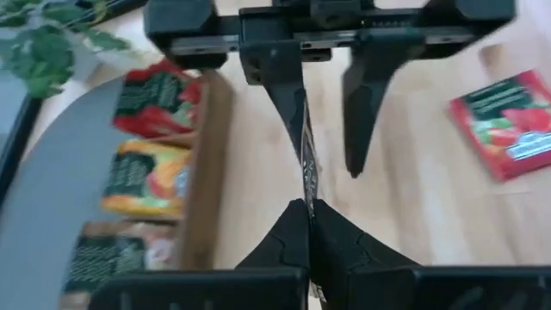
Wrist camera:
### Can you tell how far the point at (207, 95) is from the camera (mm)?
Close to 275 millimetres.

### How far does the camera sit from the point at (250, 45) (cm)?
Around 13.8 centimetres.

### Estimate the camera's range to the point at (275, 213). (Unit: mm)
258 millimetres or so.

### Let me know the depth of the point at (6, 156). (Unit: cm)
It's roughly 43.7 centimetres from the lens.

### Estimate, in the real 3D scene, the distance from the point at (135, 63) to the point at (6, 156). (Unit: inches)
That's roughly 10.0 inches.

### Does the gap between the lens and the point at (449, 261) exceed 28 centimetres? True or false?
False

